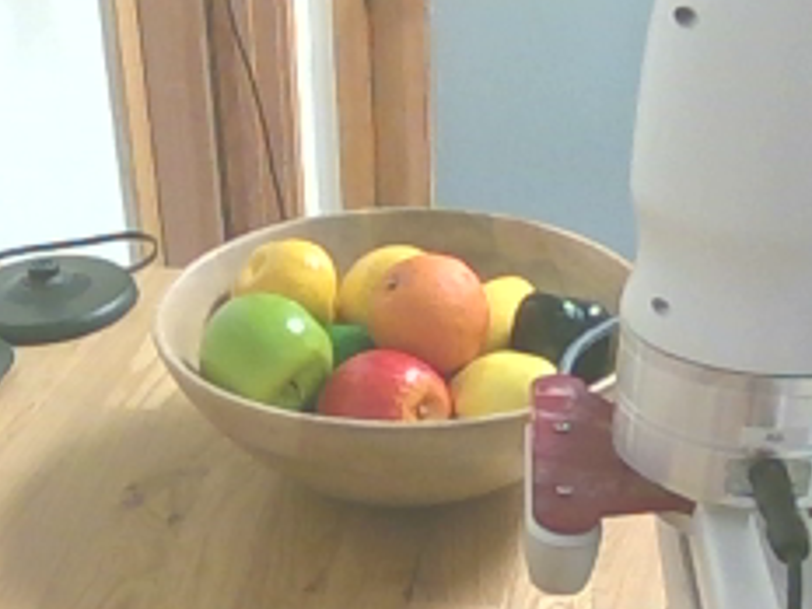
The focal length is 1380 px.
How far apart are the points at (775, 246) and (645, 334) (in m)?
0.052
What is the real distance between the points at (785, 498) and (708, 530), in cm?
2.9
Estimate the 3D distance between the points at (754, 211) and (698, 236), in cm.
1.9
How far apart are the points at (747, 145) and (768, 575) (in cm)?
12.2
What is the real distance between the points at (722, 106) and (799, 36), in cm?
2.6
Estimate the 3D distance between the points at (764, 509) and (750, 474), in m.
0.019
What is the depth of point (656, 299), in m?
0.425
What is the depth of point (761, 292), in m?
0.400
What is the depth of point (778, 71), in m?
0.371
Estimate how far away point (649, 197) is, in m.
0.413
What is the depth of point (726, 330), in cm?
40.8
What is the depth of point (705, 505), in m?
0.440
